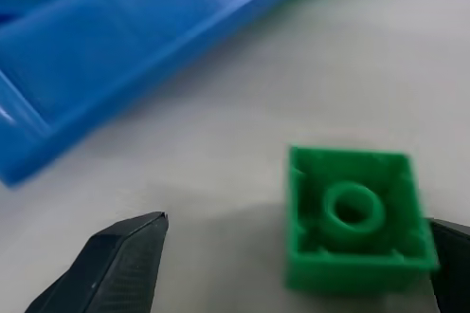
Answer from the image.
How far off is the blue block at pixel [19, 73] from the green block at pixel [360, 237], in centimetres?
~9.3 centimetres.

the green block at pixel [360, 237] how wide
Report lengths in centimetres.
~3.1 centimetres.

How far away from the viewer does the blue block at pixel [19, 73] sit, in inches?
~3.6 inches.

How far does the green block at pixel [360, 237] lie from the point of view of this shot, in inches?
~3.5 inches.

